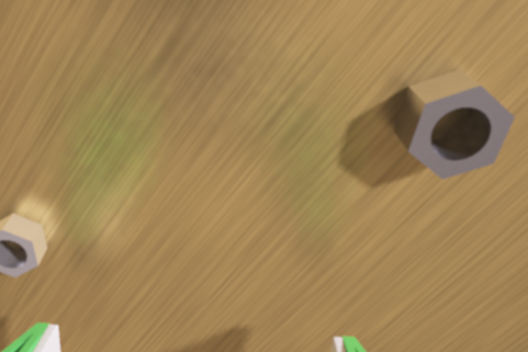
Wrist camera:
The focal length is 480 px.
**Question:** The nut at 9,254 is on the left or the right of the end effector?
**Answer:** Relative to the gripper, the nut at 9,254 is on the left.

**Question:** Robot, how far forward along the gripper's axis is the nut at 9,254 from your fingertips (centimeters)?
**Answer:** The nut at 9,254 lies ahead of the gripper tips, along the gripper axis, by 1.1 centimeters.

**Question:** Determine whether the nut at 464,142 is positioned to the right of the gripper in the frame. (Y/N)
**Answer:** Y.

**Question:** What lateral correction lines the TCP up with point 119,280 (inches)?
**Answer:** Seen from the wrist camera, point 119,280 is offset from the fingertips by 0.9 inches to the left.

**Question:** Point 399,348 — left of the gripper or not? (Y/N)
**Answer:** N.

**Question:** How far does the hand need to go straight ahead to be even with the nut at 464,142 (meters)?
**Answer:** In the pointing direction, the distance still to close between the jaws and the nut at 464,142 is 0.008 meters.

